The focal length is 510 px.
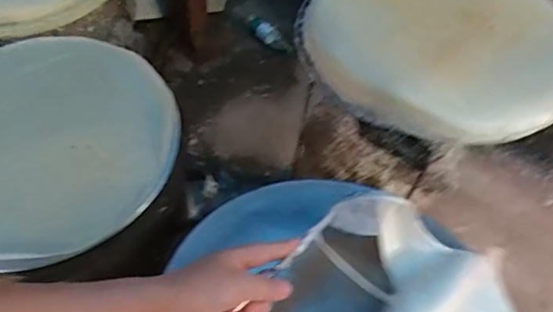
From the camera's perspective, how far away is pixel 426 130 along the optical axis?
704 millimetres

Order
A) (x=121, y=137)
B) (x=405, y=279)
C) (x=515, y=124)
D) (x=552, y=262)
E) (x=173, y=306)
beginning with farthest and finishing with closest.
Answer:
(x=552, y=262)
(x=515, y=124)
(x=121, y=137)
(x=405, y=279)
(x=173, y=306)

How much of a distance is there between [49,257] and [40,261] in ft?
0.036

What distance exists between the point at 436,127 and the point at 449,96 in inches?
2.00

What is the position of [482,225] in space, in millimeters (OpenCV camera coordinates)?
(588, 203, 1589)

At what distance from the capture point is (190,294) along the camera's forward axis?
1.334 feet

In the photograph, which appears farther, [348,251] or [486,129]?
[486,129]

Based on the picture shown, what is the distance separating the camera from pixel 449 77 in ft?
2.414

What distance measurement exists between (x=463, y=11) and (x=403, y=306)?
0.484 metres

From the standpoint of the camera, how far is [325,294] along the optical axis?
556mm

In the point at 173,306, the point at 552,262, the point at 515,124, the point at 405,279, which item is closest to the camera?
the point at 173,306

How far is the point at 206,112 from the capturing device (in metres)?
1.897

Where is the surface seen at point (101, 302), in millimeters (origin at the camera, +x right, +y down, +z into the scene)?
(-137, 114, 381)

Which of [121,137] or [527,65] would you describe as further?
[527,65]

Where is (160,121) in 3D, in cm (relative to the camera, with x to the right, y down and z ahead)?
(-15.4, -4.5, 64.7)

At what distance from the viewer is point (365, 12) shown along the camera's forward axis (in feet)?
2.545

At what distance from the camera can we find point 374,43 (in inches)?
29.59

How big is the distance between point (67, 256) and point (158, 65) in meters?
1.393

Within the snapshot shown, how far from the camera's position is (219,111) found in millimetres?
1877

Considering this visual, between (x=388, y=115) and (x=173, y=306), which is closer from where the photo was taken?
(x=173, y=306)

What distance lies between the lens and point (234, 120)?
5.678 feet

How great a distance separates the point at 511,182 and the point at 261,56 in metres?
0.947

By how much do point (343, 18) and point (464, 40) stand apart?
0.177 m
